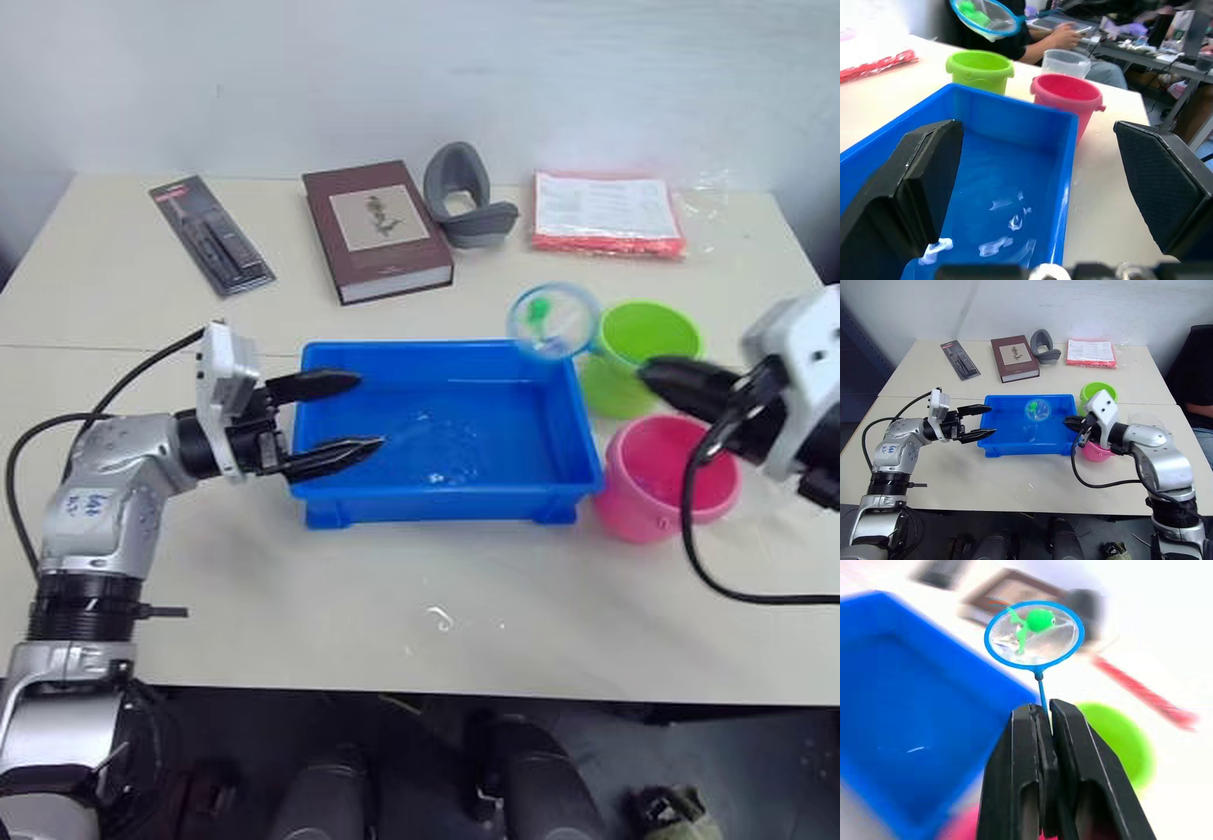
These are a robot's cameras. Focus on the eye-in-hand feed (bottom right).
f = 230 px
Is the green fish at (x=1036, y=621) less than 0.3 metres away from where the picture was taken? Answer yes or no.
Yes.
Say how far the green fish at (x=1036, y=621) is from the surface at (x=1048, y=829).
About 0.148 metres.
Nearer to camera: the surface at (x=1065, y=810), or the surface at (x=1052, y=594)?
The surface at (x=1065, y=810).
